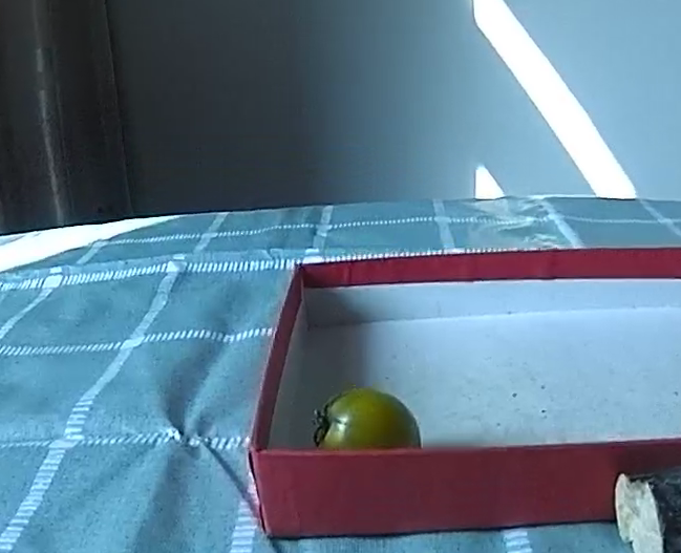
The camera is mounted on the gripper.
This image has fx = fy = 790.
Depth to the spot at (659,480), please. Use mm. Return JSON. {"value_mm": 211}
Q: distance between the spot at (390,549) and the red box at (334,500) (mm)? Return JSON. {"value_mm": 24}
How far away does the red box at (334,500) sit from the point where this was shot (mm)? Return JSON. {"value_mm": 239}
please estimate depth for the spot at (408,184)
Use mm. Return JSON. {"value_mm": 1228}
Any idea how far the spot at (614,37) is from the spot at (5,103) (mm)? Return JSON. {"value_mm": 908}
